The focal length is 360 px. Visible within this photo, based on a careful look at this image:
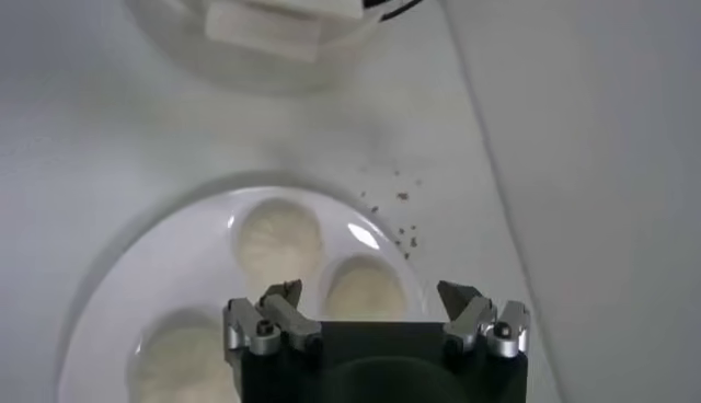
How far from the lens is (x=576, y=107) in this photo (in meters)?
0.397

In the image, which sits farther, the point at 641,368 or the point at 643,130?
the point at 641,368

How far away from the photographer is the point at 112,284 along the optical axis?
281mm

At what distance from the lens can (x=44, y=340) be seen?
0.279 meters

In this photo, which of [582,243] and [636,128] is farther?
[582,243]

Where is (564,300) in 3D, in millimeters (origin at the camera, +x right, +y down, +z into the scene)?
(262, 122, 445)

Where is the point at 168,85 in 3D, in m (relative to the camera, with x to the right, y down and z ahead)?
(-0.180, -0.113, 0.345)

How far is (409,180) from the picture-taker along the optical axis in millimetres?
411

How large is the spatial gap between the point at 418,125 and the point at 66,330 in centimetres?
39.2

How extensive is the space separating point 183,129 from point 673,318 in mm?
506

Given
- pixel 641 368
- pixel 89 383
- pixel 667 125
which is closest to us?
pixel 89 383

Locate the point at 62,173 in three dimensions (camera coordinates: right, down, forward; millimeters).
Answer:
(-249, -25, 304)

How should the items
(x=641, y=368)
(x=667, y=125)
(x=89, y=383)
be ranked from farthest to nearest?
(x=641, y=368)
(x=667, y=125)
(x=89, y=383)

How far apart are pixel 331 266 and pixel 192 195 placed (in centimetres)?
14.8

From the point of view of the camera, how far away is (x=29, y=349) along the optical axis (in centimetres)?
27.5

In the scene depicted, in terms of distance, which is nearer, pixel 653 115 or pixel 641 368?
pixel 653 115

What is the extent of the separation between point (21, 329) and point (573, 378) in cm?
56.2

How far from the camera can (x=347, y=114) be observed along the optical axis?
40.1 centimetres

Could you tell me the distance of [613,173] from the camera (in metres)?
0.372

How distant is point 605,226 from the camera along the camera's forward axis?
389 millimetres

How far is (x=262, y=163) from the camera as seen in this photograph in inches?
14.16

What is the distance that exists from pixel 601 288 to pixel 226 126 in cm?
44.6

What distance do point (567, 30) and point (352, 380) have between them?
17.15 inches
